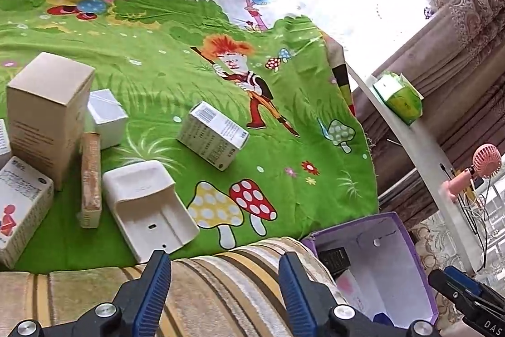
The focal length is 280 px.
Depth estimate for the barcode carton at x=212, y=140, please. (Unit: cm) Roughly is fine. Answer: 30 cm
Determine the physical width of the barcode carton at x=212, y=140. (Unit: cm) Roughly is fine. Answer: 7 cm
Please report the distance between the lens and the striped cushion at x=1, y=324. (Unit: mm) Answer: 92 mm
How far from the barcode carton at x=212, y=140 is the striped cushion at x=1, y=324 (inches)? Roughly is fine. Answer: 10 in
